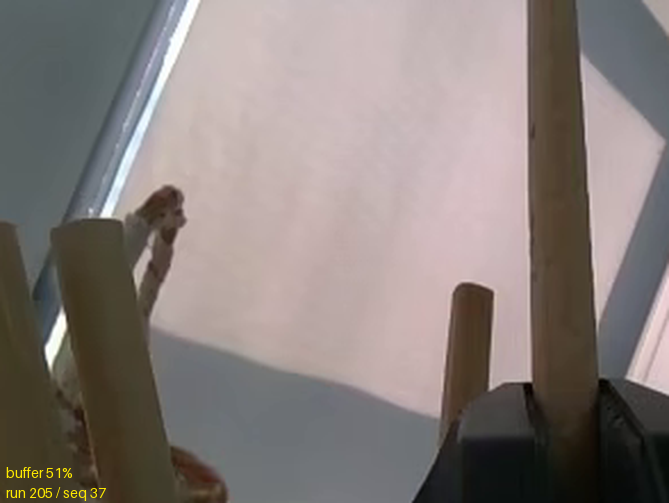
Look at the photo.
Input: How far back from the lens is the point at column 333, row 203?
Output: 118.7 cm
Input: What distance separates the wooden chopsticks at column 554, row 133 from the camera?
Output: 9.9 cm
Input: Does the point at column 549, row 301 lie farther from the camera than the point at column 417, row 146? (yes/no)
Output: No
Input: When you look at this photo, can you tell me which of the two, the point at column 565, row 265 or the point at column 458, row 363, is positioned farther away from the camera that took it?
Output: The point at column 458, row 363
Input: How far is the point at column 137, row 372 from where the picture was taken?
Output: 11.1 cm
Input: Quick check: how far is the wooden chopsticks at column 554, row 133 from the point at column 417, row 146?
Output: 116.1 cm
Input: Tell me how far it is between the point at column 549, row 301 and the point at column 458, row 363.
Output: 6.0 cm
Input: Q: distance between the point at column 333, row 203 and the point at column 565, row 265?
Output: 109.5 cm
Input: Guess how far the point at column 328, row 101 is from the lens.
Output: 114.8 cm
